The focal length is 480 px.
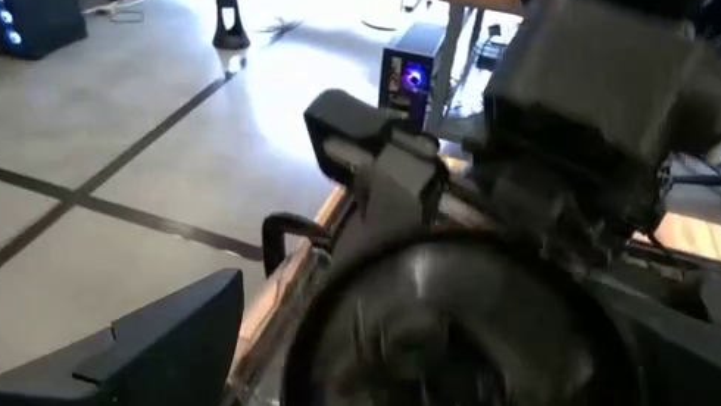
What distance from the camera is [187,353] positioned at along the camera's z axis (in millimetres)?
79

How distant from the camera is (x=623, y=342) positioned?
83mm

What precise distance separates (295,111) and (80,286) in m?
1.424

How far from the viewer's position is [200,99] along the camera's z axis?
267.8cm

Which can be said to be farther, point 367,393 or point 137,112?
point 137,112

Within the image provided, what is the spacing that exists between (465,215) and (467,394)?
11.2 centimetres

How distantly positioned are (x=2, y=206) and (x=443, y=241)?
2.330m

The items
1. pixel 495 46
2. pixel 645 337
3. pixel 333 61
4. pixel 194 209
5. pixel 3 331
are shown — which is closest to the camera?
pixel 645 337

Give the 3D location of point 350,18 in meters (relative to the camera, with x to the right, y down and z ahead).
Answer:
(-0.079, -1.485, 3.852)

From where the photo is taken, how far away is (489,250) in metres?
0.086

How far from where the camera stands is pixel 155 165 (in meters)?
2.186

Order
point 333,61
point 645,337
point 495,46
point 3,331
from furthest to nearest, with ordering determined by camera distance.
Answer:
1. point 333,61
2. point 495,46
3. point 3,331
4. point 645,337

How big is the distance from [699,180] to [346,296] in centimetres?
275.0

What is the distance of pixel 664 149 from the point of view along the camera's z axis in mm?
124

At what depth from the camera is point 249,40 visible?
130.41 inches

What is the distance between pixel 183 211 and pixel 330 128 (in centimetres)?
190.8

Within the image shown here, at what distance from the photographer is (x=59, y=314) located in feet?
5.010

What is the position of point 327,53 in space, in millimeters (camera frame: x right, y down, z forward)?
(-229, -1023, 3282)

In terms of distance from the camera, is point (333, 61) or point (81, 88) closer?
point (81, 88)

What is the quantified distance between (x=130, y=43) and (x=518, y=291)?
12.001 ft

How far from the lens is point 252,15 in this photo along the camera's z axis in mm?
3743

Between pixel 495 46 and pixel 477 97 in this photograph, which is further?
pixel 495 46

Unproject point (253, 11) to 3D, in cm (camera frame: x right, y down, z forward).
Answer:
(-85.1, -152.8, 380.3)
